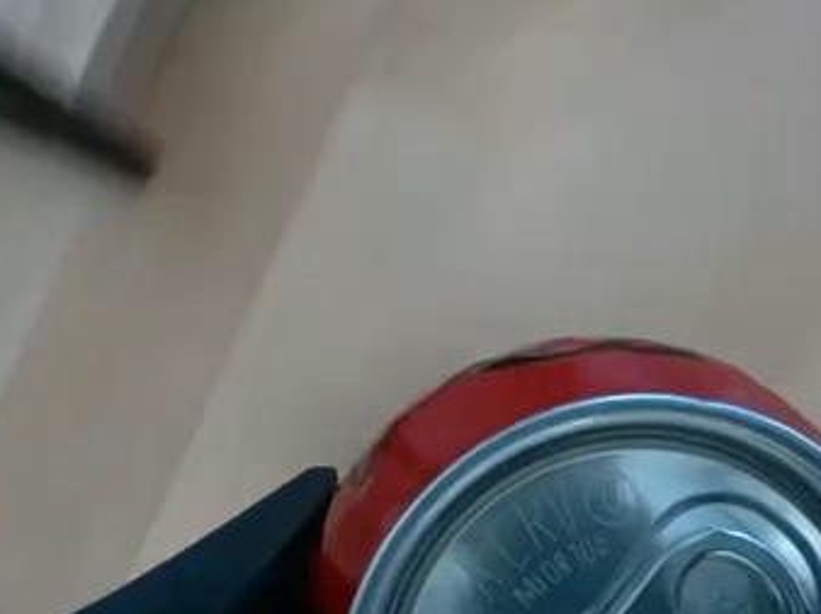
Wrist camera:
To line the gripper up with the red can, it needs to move 0.5 cm to the left.
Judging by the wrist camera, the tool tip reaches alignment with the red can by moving up.
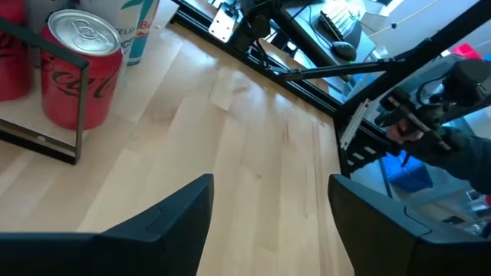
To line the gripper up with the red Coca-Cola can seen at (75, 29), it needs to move 16.0 cm to the left.
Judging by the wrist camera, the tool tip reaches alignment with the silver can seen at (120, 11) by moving up.
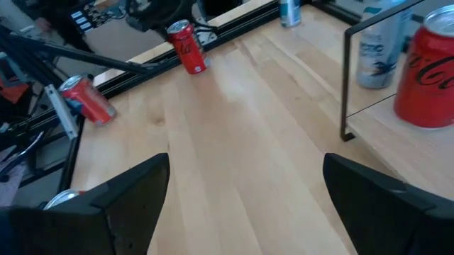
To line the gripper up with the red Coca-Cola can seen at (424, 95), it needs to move 20.6 cm to the right.
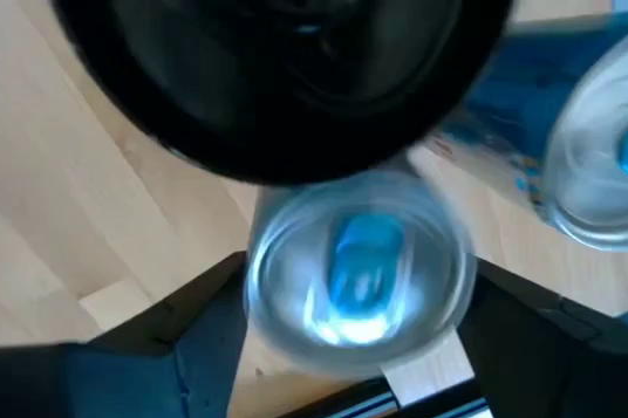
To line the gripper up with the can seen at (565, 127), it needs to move 4.0 cm to the right.
